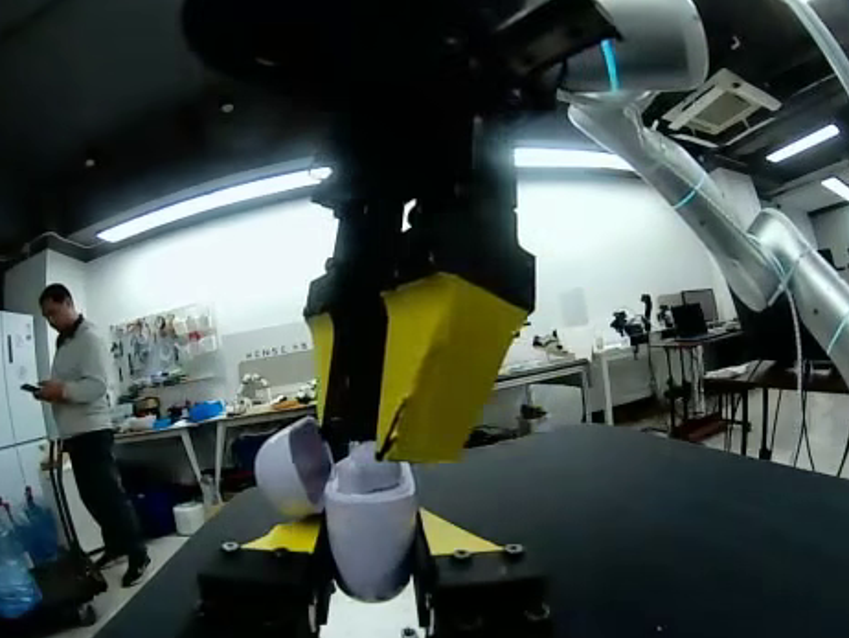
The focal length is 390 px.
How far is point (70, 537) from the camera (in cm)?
132.2
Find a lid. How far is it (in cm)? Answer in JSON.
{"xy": [293, 466], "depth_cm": 8.7}
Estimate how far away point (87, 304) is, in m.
3.086
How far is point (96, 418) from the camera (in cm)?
163.3
